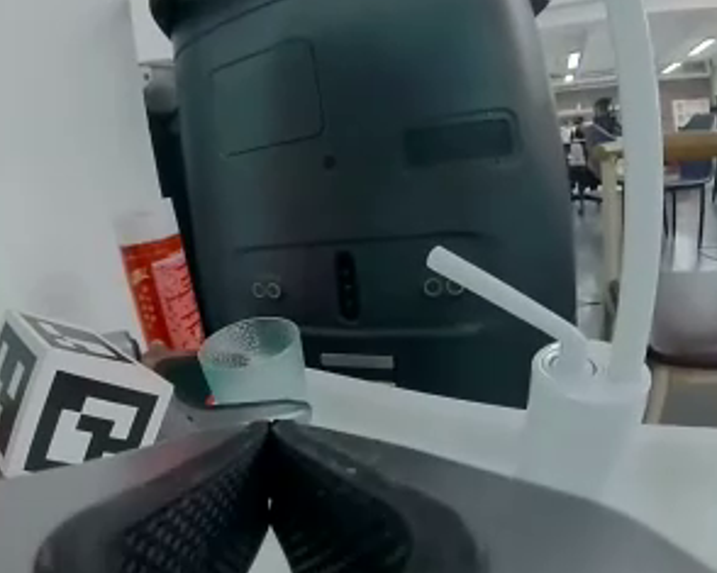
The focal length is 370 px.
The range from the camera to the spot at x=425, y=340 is 0.451 m.
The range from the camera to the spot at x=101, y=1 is 0.314 m.
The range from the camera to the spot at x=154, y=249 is 0.277 m.
